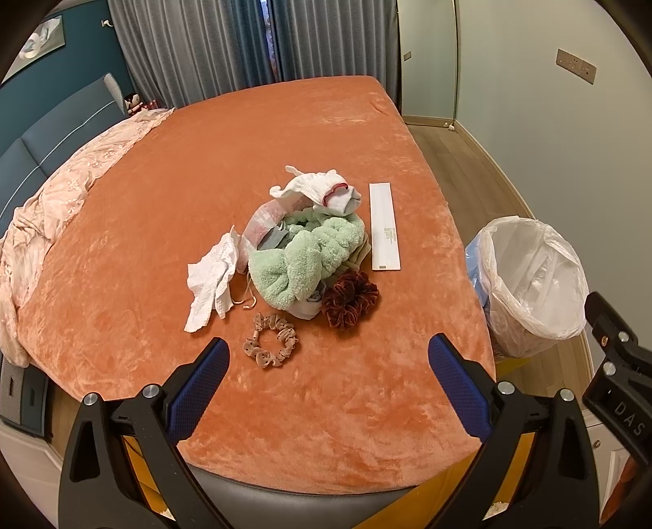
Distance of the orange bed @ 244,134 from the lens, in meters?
0.761

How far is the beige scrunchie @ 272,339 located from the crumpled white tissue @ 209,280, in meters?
0.135

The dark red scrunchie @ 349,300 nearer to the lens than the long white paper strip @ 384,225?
yes

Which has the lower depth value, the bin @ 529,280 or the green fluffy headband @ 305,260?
green fluffy headband

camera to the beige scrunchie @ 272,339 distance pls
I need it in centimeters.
32.7

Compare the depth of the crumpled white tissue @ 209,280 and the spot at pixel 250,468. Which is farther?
crumpled white tissue @ 209,280

